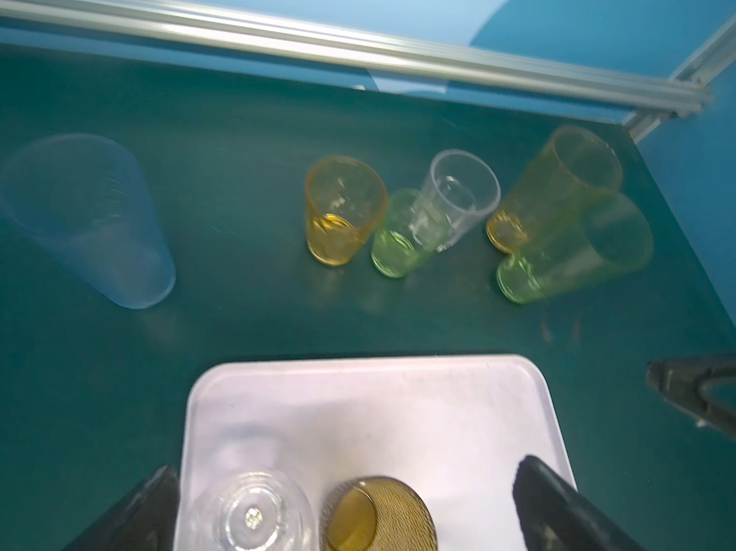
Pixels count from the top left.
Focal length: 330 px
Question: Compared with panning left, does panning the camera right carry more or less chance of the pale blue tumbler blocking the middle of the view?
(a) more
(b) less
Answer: b

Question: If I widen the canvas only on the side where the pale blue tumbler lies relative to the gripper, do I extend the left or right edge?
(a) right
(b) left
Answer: b

